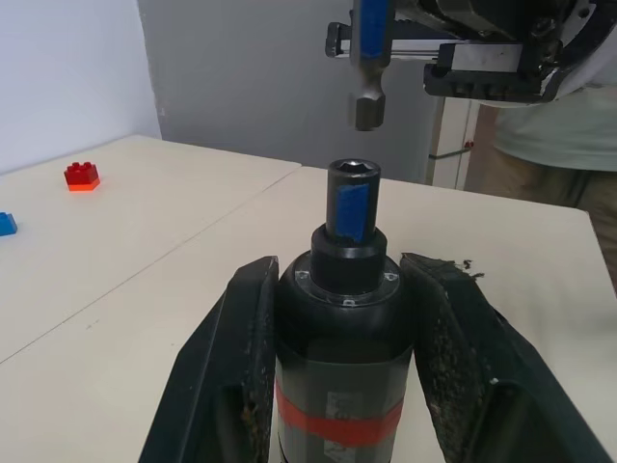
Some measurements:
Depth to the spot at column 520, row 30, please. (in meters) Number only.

0.108

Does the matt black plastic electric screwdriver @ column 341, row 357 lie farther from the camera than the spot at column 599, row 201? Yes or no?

No.

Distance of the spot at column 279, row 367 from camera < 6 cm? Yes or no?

No.

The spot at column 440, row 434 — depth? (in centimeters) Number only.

7.4

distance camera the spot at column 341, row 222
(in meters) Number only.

0.076

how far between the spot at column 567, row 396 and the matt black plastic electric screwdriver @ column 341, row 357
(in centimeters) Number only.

3.9

